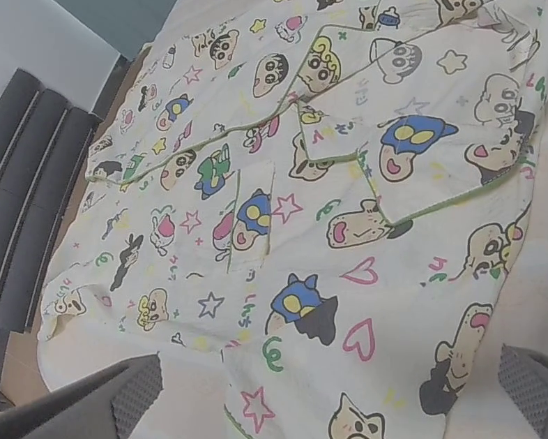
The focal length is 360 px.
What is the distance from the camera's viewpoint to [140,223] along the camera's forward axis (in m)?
0.385

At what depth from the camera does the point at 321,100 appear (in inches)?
11.73

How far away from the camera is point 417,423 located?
0.166 meters

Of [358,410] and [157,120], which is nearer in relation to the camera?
[358,410]

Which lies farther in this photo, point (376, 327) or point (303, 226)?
point (303, 226)

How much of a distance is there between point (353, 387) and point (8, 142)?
199.5 centimetres

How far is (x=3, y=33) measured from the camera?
151.0cm

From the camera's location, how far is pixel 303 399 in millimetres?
210

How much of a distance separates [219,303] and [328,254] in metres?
0.099

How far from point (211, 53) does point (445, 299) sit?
0.413m

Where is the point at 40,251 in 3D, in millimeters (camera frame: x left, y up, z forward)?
(1154, -177, 1646)

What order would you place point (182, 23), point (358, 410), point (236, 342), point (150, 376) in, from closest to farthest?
point (150, 376), point (358, 410), point (236, 342), point (182, 23)

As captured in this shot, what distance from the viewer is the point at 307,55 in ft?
0.985

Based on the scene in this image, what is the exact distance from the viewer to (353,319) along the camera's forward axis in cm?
20.5

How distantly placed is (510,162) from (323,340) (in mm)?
149

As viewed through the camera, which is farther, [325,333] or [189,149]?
[189,149]

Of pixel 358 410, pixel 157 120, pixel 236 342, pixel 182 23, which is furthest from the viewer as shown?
pixel 182 23

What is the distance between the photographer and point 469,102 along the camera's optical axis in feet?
0.704

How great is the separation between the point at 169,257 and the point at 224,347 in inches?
4.46

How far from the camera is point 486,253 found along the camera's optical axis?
17.4 centimetres

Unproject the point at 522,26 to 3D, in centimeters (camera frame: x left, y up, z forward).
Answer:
(-17.4, 13.4, 19.5)

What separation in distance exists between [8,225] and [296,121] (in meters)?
1.788

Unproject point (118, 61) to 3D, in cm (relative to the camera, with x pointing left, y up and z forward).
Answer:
(103.3, 99.7, 214.0)
